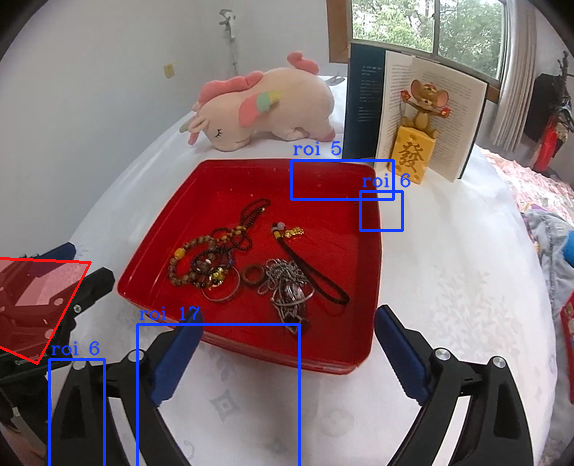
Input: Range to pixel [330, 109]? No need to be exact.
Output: 15 inches
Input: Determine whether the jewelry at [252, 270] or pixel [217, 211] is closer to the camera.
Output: The jewelry at [252, 270]
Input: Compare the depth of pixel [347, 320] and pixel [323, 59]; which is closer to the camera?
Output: Pixel [347, 320]
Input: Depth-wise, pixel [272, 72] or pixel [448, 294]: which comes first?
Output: Pixel [448, 294]
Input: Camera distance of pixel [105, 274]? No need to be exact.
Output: 5 inches
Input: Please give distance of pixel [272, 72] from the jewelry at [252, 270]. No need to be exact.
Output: 15 inches
